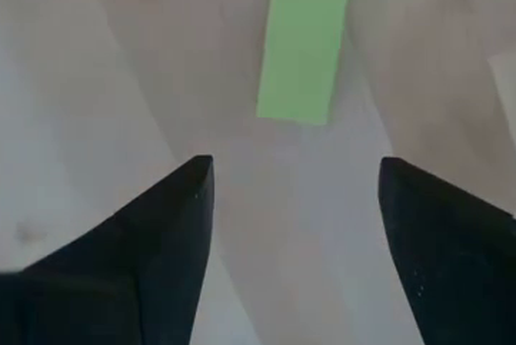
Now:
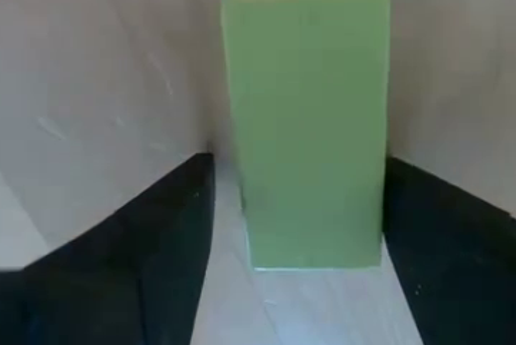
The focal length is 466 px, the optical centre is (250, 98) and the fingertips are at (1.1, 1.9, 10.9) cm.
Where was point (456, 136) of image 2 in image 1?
[387, 55]
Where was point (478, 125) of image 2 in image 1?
[398, 48]
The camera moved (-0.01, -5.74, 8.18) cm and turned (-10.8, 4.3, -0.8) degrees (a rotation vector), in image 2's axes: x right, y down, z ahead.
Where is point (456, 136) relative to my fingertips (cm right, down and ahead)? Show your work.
Match in image 1: (387, 55)
Lens distortion: small
Without the rotation = (387, 55) rotated by (10.8, -4.3, 0.8) degrees = (355, -33)
Shift in y = -33 - 136 = -169 px
Pixels from centre = -33 - 98 = -131 px
Depth = (focal length * move down - pixels from centre * move ahead) / shift = (466 * (-5.74) - (-131) * 8.18) / (-169) = (-2674.84 - (-1071.58)) / (-169) = -1603.26 / (-169) = 9.5 cm
Right of the camera = (x - centre x) * depth / focal length = (456 - 250) * 9.5 / 466 = 4.2 cm
Down from the camera = (y - centre y) * depth / focal length = (136 - 98) * 9.5 / 466 = 0.8 cm
Offset = (right, down, depth) - fingertips = (4.2, 0.8, 9.5) - (1.1, 1.9, 10.9) = (3.1, -1.1, -1.4) cm
Would closing now pinch that exact spot? maybe
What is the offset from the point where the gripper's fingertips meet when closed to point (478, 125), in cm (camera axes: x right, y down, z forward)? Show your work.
Match in image 1: (398, 48)
Lens distortion: small
Without the rotation = (398, 48) rotated by (10.8, -4.3, 0.8) degrees = (366, -40)
Shift in y = -40 - 125 = -165 px
Pixels from centre = -40 - 98 = -138 px
Depth = (focal length * move down - pixels from centre * move ahead) / shift = (466 * (-5.74) - (-138) * 8.18) / (-165) = (-2674.84 - (-1128.84)) / (-165) = -1546 / (-165) = 9.4 cm
Right of the camera = (x - centre x) * depth / focal length = (478 - 250) * 9.4 / 466 = 4.6 cm
Down from the camera = (y - centre y) * depth / focal length = (125 - 98) * 9.4 / 466 = 0.5 cm
Offset = (right, down, depth) - fingertips = (4.6, 0.5, 9.4) - (1.1, 1.9, 10.9) = (3.5, -1.4, -1.5) cm
Would closing now pinch that exact spot? maybe
